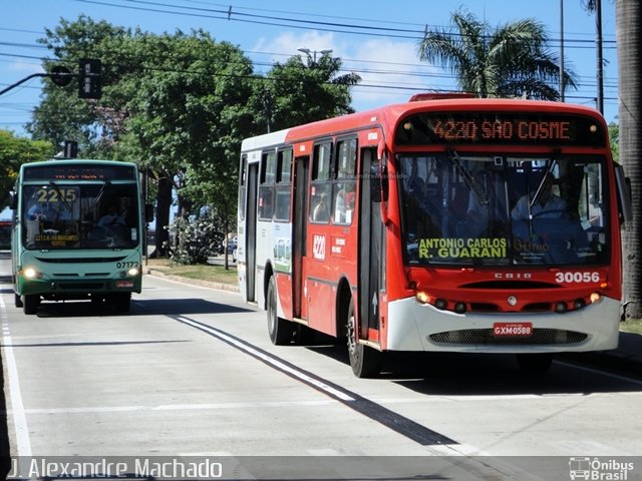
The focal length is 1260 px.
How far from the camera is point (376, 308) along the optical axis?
44.8ft

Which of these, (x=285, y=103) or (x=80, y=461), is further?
(x=285, y=103)

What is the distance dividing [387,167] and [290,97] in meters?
34.3

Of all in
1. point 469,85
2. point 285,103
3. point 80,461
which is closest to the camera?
point 80,461

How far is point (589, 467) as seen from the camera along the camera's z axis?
8891 millimetres

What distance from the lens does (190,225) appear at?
5378 cm

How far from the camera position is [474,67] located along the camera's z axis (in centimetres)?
3856

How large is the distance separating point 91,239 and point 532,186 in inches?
561

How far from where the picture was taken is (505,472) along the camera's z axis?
344 inches

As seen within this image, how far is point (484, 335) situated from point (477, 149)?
6.39 feet

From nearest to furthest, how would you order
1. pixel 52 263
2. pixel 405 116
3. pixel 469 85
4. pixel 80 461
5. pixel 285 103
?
pixel 80 461
pixel 405 116
pixel 52 263
pixel 469 85
pixel 285 103

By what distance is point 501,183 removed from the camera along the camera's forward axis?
13.2 metres

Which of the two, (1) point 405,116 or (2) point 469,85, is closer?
(1) point 405,116

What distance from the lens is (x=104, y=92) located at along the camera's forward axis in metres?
77.3

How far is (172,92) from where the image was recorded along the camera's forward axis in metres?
50.6

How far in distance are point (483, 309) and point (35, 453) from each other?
205 inches

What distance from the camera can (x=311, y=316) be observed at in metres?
16.6

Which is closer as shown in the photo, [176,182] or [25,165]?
[25,165]

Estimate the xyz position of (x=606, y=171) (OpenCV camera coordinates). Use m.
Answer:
(3.07, -0.74, 13.51)

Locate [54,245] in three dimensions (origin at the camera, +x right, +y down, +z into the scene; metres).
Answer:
(-5.40, 0.09, 25.47)

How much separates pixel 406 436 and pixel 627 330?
31.3ft

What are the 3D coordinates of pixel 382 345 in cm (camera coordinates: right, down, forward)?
(65, 111, 1328)

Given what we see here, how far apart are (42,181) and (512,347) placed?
49.0 ft
